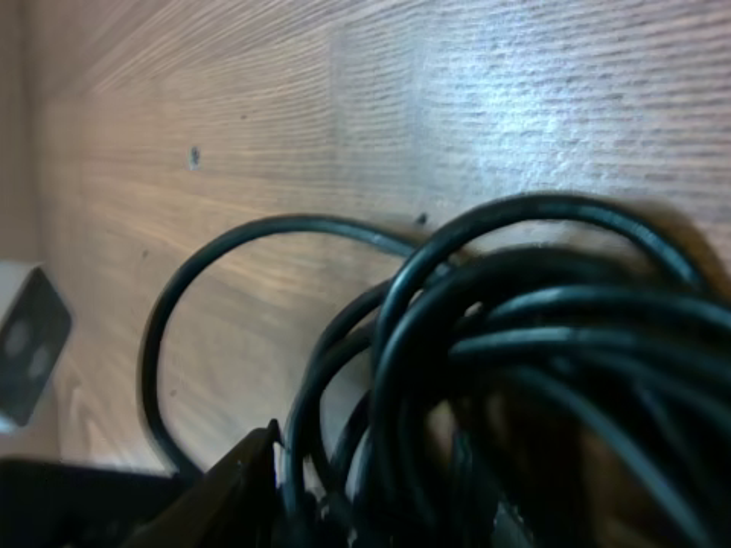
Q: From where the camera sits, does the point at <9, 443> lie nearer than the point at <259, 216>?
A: No
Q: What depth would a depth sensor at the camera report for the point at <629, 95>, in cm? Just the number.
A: 9.6
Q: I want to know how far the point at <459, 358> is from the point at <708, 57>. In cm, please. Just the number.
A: 7.3
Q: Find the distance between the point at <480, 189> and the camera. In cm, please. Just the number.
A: 12.4
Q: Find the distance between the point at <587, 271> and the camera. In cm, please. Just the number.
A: 9.6
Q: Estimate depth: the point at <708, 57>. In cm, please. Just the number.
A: 8.5
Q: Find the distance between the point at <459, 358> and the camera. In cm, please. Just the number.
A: 10.8
